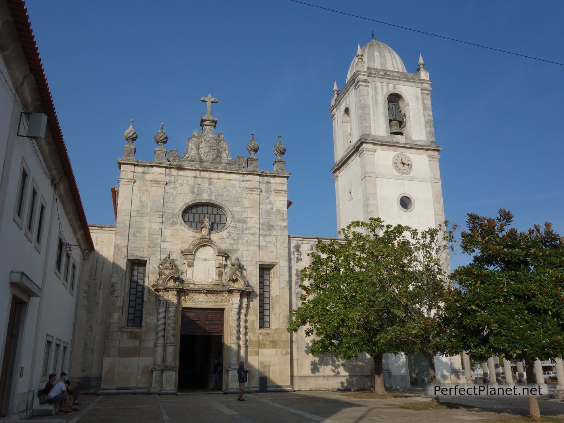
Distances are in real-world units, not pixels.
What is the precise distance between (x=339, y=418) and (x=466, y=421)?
10.2ft

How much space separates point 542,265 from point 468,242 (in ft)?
6.20

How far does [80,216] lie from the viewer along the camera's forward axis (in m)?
17.9

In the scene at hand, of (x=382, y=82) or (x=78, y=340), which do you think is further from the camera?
(x=382, y=82)

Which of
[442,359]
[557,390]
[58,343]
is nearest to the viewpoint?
[58,343]

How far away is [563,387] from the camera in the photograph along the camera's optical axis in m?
21.4

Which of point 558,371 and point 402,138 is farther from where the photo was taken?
point 402,138

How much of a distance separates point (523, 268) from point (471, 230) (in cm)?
182

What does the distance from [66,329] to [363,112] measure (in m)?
19.3

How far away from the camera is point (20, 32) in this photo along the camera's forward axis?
820cm

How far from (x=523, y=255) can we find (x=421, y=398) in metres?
8.20

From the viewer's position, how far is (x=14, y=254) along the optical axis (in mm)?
10188

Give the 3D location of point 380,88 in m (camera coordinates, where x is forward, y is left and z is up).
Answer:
(29.58, -5.92, 7.41)

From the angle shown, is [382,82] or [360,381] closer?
[360,381]

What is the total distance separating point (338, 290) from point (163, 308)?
7.67m

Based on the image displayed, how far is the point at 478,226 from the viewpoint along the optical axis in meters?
13.9

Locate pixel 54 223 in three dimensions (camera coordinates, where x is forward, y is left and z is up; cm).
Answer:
(1456, 687, -37)

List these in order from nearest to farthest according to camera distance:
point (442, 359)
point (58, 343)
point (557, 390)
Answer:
point (58, 343)
point (557, 390)
point (442, 359)

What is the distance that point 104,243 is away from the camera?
73.5 feet

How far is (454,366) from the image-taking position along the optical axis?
25.5m

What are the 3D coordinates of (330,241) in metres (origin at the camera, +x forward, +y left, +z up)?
(20.22, -2.00, -1.24)

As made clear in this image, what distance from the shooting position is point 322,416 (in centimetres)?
1319

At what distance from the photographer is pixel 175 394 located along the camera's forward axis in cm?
2020
